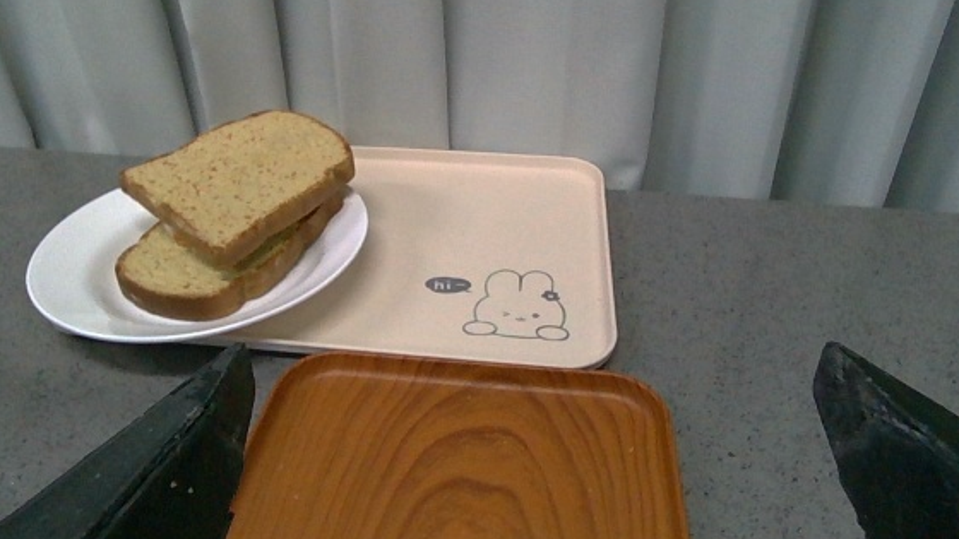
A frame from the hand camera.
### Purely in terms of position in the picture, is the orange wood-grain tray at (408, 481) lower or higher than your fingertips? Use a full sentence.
In the picture, the orange wood-grain tray at (408, 481) appears lower than the fingertips.

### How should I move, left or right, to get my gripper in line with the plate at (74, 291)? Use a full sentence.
For alignment with the plate at (74, 291), the direction of travel is left.

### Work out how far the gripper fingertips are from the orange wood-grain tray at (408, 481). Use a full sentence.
Right now, the orange wood-grain tray at (408, 481) is 28.3 cm from the gripper tips.

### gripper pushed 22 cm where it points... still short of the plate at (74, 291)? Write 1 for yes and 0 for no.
1

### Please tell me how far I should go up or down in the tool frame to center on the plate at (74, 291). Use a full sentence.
The up/down move of the end effector in its own frame that lines it up with the plate at (74, 291) is 19.9 cm down.

